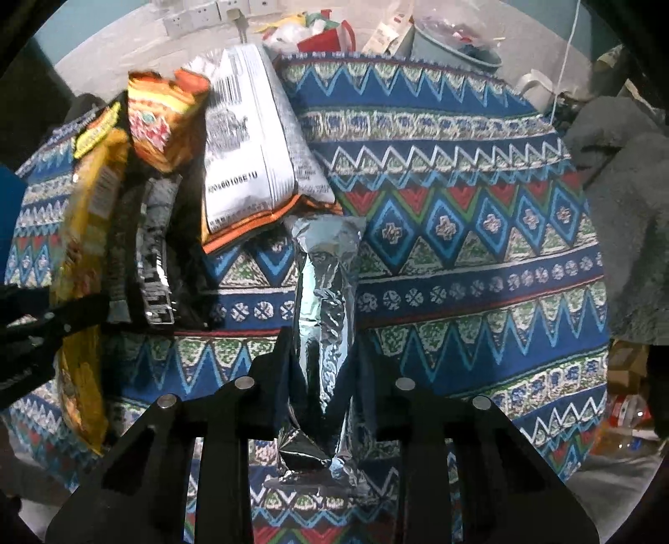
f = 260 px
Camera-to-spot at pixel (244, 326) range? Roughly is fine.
It's 14 centimeters away.
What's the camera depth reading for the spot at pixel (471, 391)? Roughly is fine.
Its depth is about 12 centimeters.
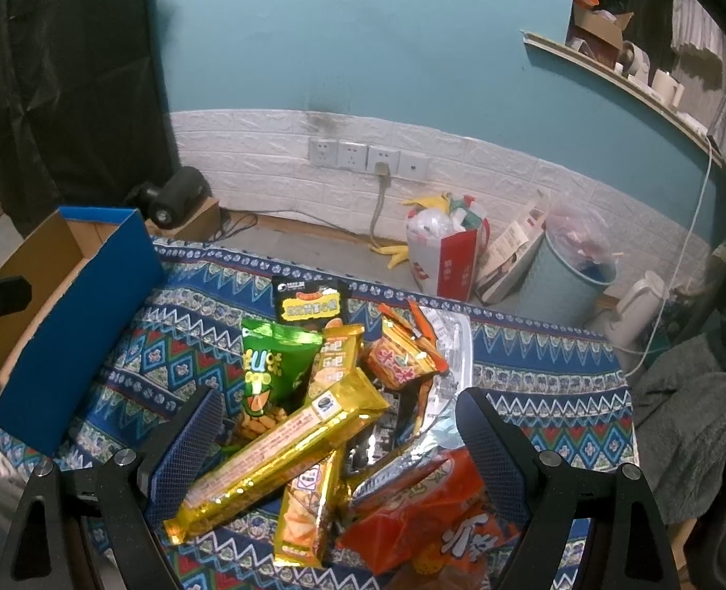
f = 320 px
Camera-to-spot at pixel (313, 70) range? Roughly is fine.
It's 68 centimeters away.
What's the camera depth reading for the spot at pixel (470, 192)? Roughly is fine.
Its depth is about 83 centimeters.
